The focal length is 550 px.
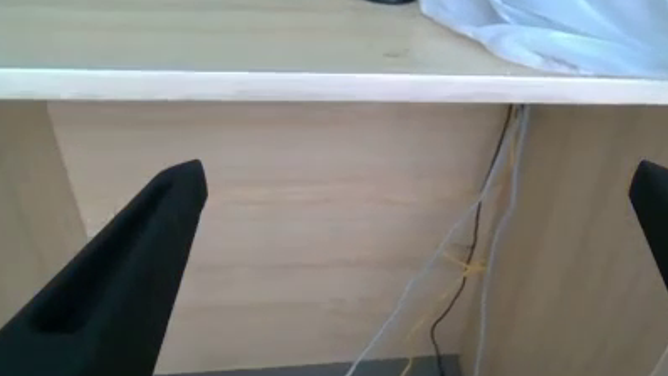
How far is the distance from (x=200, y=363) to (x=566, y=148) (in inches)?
32.60

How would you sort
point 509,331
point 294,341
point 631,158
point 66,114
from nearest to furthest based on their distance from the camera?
point 631,158 → point 66,114 → point 509,331 → point 294,341

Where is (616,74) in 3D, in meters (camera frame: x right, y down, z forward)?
(0.177, -0.071, 0.330)

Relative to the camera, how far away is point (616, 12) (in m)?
0.302

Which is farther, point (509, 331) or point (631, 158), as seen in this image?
point (509, 331)

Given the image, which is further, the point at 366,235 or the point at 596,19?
the point at 366,235

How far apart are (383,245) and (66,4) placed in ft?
2.222

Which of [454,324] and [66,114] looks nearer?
[66,114]

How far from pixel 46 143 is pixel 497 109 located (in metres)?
0.641

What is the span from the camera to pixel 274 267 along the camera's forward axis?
980 millimetres

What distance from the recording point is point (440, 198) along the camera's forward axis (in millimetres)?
913

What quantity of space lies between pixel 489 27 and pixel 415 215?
598mm

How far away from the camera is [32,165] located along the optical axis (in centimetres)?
74.2

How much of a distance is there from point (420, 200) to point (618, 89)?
58.2 cm

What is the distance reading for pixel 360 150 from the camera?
84.5 cm

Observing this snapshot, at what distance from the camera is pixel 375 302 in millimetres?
1059

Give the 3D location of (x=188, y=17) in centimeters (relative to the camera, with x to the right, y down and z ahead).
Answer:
(-9.9, -11.6, 38.2)

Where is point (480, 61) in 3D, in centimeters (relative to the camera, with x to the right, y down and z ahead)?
(9.5, -8.2, 34.9)

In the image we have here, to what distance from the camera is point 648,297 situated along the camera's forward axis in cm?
56.1

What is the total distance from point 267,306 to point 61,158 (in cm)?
43.7

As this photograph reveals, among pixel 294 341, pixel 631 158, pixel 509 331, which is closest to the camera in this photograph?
pixel 631 158

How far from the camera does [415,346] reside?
114.6 centimetres

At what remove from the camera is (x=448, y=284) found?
1041mm
